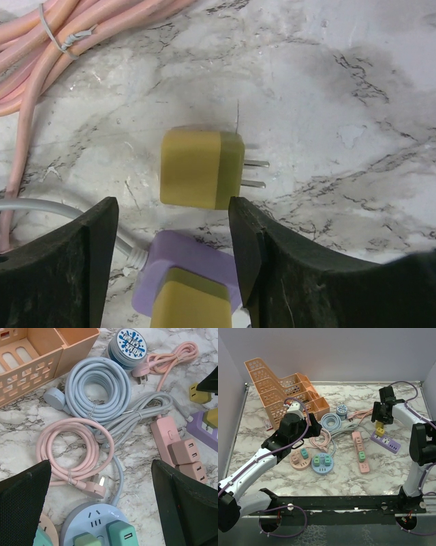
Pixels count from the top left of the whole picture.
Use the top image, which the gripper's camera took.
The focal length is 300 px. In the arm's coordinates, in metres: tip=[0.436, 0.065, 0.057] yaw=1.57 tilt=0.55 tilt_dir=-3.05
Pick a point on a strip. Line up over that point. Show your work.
Strip: pixel (186, 262)
Spot straight below the gripper: (176, 190)
Error right in the picture ≈ 0.004 m
Error up in the picture ≈ -0.049 m
Picture right, in the arm's axes = (cos(yaw), sin(yaw)) = (cos(1.57), sin(1.57)) = (0.001, 1.000)
Picture up, in the arm's axes = (-sin(yaw), cos(yaw)) = (-1.000, 0.001)
Move = error right × picture right + error up × picture up = 0.004 × (0.001, 1.000) + (-0.049) × (-1.000, 0.001) = (0.049, 0.004) m
New position = tip + move = (0.436, 0.065) + (0.049, 0.004) = (0.485, 0.069) m
Length of the move = √(0.049² + 0.004²) = 0.049 m
Lined up already (within 0.02 m)? 0.049 ≥ 0.02, so no
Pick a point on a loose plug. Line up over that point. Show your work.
Loose plug: pixel (202, 169)
Spot straight below the gripper: (176, 190)
Error right in the picture ≈ 0.014 m
Error up in the picture ≈ 0.013 m
Picture right, in the arm's axes = (cos(yaw), sin(yaw)) = (cos(1.57), sin(1.57)) = (0.001, 1.000)
Picture up, in the arm's axes = (-sin(yaw), cos(yaw)) = (-1.000, 0.001)
Move = error right × picture right + error up × picture up = 0.014 × (0.001, 1.000) + 0.013 × (-1.000, 0.001) = (-0.013, 0.014) m
New position = tip + move = (0.436, 0.065) + (-0.013, 0.014) = (0.423, 0.079) m
Length of the move = √((-0.013)² + 0.014²) = 0.019 m
Lined up already (within 0.02 m)? 0.019 < 0.02, so yes
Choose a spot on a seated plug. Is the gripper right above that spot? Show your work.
Seated plug: pixel (191, 309)
Spot straight below the gripper: (176, 190)
Error right in the picture ≈ 0.009 m
Error up in the picture ≈ -0.054 m
Picture right, in the arm's axes = (cos(yaw), sin(yaw)) = (cos(1.57), sin(1.57)) = (0.001, 1.000)
Picture up, in the arm's axes = (-sin(yaw), cos(yaw)) = (-1.000, 0.001)
Move = error right × picture right + error up × picture up = 0.009 × (0.001, 1.000) + (-0.054) × (-1.000, 0.001) = (0.054, 0.009) m
New position = tip + move = (0.436, 0.065) + (0.054, 0.009) = (0.490, 0.074) m
Length of the move = √(0.054² + 0.009²) = 0.055 m
Lined up (within 0.02 m)? 0.055 ≥ 0.02, so no
